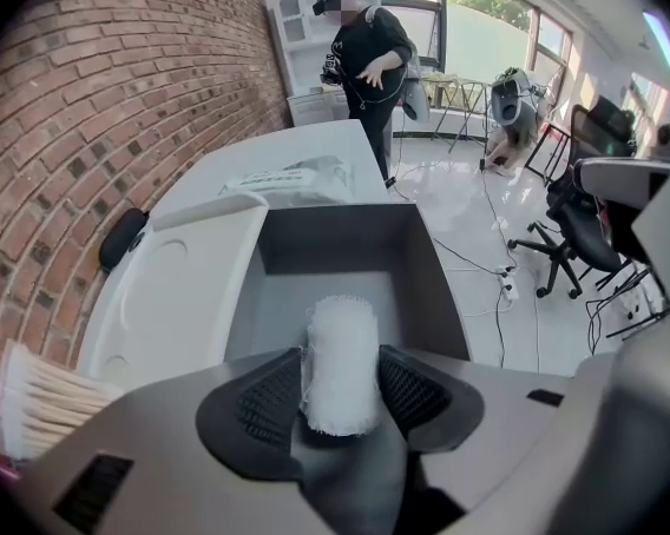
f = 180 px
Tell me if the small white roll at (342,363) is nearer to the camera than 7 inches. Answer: yes
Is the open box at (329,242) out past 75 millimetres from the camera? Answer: yes
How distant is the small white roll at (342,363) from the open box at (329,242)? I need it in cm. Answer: ~10.0 centimetres
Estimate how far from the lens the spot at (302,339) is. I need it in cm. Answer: ~13.1 centimetres
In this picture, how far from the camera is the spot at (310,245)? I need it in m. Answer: ~0.156 metres
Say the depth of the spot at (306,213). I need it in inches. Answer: ~5.4 inches
